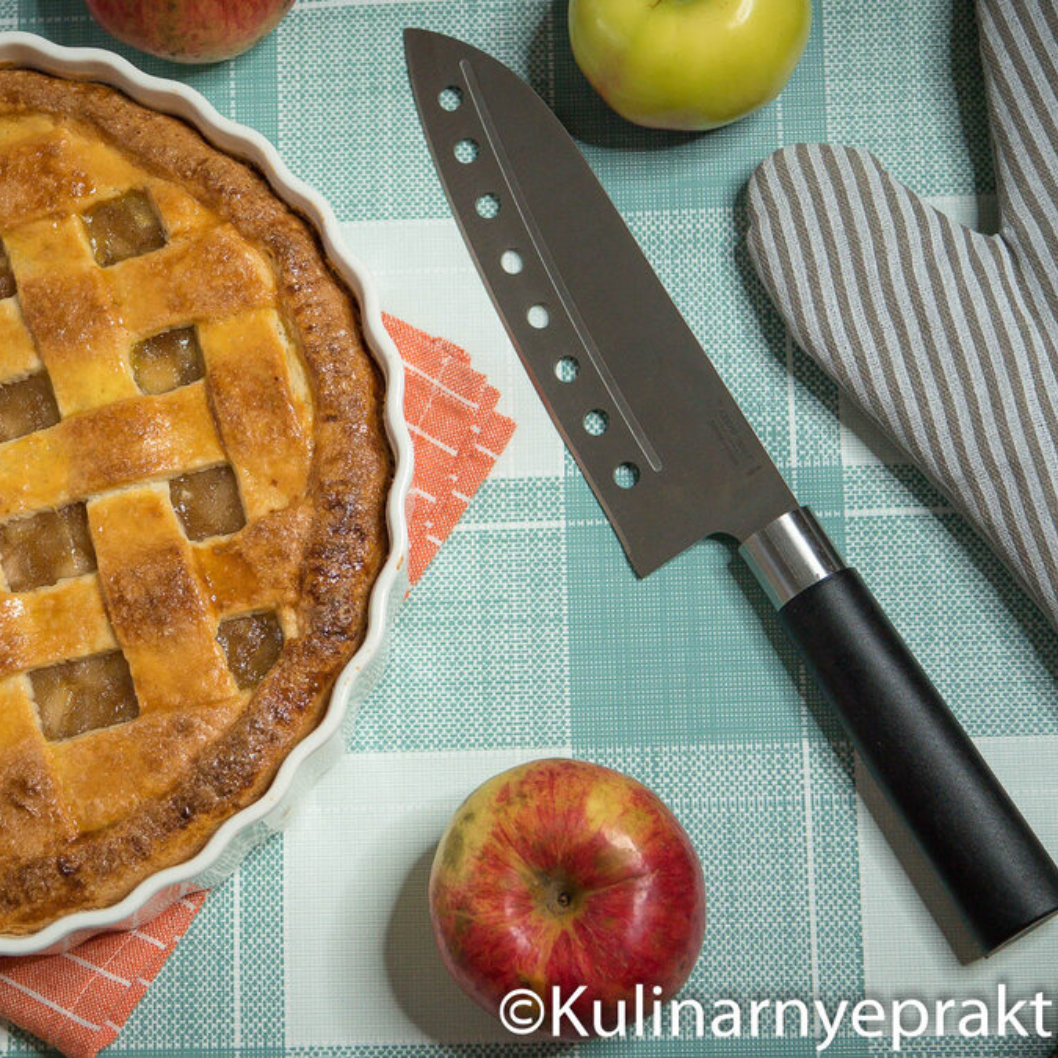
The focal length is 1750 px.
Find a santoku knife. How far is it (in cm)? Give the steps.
Position in the image: (704, 460)
Endpoints: (403, 38), (1029, 927)
Size in the image = √((1029 − 403)² + (927 − 38)²) = 1087 px
Physical size ≈ 31.5 cm
Depth = focal length × physical size / size in the image = 1750 × 31.5 / 1087 = 50.7 cm
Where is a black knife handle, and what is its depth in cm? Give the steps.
Position in the image: (923, 757)
Endpoints: (798, 513), (1032, 923)
Size in the image = √((1032 − 798)² + (923 − 513)²) = 472 px
Physical size ≈ 13.1 cm
Depth = focal length × physical size / size in the image = 1750 × 13.1 / 472 = 48.6 cm
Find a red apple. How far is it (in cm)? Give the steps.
Position in the image: (566, 889)
Endpoints: (434, 864), (702, 916)
Size in the image = √((702 − 434)² + (916 − 864)²) = 273 px
Physical size ≈ 7.3 cm
Depth = focal length × physical size / size in the image = 1750 × 7.3 / 273 = 46.8 cm
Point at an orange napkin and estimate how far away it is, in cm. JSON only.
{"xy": [135, 956], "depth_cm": 50.4}
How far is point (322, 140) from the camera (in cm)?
53.4
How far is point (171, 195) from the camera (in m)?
0.476
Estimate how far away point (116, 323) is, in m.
0.468
